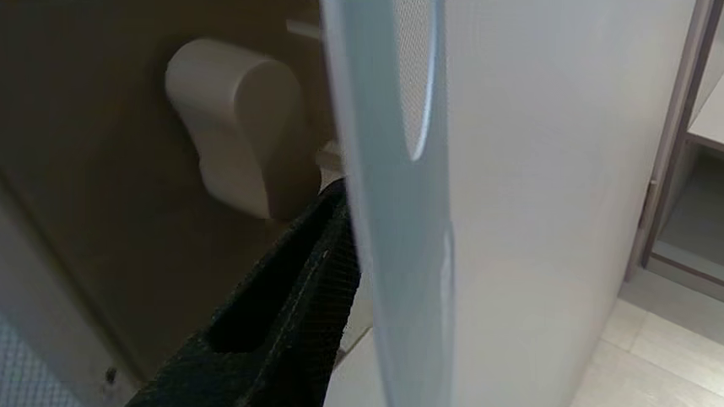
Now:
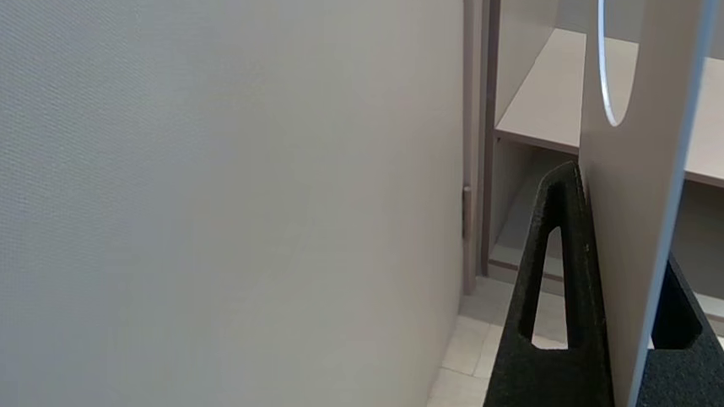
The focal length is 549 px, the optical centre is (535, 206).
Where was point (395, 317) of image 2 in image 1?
[600, 274]
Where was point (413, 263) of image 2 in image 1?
[616, 233]
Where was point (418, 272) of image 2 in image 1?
[616, 243]
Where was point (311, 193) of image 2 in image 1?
[602, 148]
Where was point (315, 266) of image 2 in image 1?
[588, 207]
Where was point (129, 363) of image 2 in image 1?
[525, 233]
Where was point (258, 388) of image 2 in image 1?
[549, 288]
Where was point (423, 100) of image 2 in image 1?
[654, 94]
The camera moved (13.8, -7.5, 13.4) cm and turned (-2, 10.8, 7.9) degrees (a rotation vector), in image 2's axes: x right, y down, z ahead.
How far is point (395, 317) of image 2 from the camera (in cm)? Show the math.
In image 1: (600, 274)
Lens distortion: small
With the camera's turn undone = (600, 274) rotated by (2, -10.8, -7.9) degrees = (504, 252)
Parallax in x = 504 - 395 = 109 px
Pixels from centre = 504 - 535 = -31 px
Depth = (focal length · move right - pixels from centre · move ahead) / parallax = (549 · 13.8 - (-31) · 13.4) / 109 = (7576.2 - (-415.4)) / 109 = 7991.6 / 109 = 73.3 cm
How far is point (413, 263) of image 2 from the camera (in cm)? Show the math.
In image 1: (616, 233)
Lens distortion: small
With the camera's turn undone = (616, 233) rotated by (2, -10.8, -7.9) degrees = (514, 209)
Parallax in x = 514 - 413 = 101 px
Pixels from centre = 514 - 535 = -21 px
Depth = (focal length · move right - pixels from centre · move ahead) / parallax = (549 · 13.8 - (-21) · 13.4) / 101 = (7576.2 - (-281.4)) / 101 = 7857.6 / 101 = 77.8 cm
